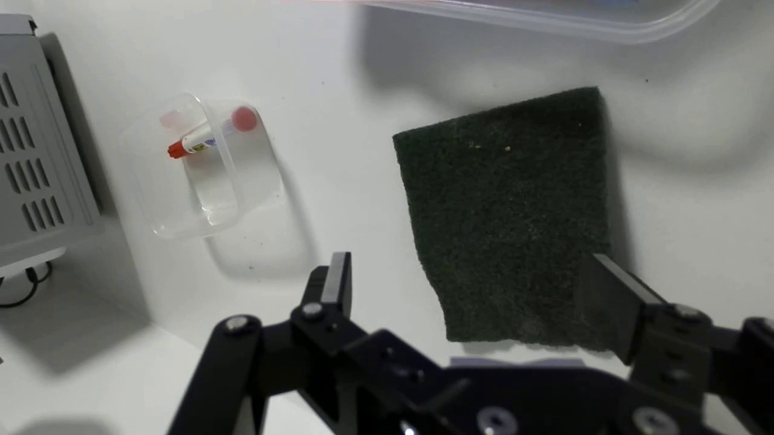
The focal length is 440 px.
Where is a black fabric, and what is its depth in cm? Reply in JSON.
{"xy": [508, 206], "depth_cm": 24.5}
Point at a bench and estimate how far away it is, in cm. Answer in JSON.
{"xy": [315, 85], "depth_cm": 31.6}
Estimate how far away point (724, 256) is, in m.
0.21
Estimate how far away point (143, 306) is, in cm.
66.3
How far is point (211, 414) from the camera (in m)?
0.08
